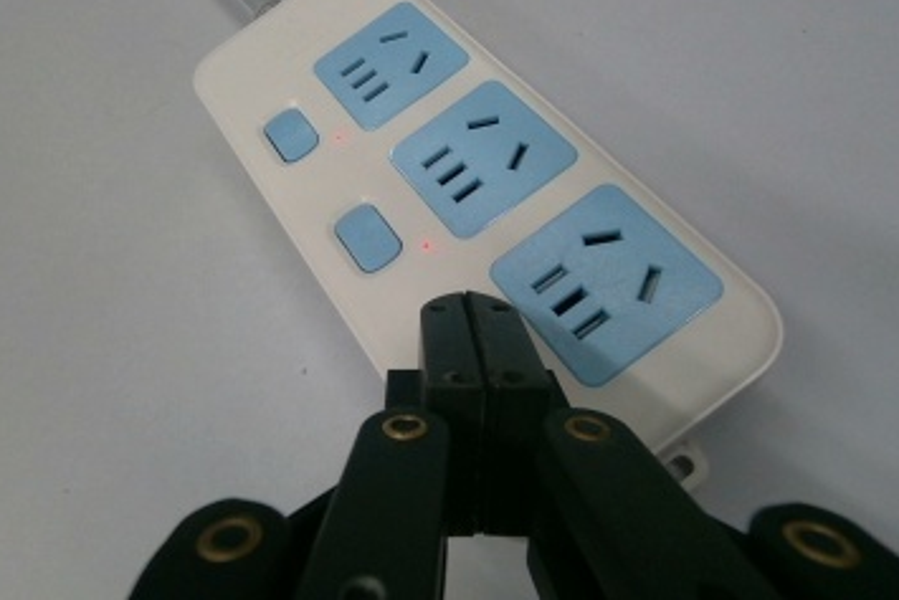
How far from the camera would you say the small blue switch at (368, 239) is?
13 centimeters
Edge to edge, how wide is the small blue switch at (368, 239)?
1 centimeter
